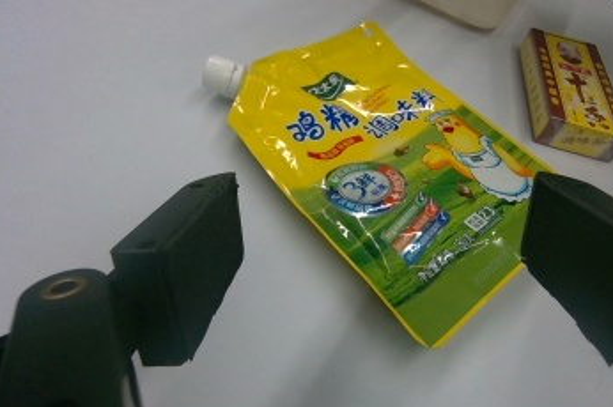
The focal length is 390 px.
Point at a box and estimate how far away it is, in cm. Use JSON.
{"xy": [578, 119], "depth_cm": 25.6}
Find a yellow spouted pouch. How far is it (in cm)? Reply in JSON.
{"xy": [403, 174], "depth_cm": 20.0}
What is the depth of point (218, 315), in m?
0.159
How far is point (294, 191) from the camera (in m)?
0.186
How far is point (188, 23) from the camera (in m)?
0.274
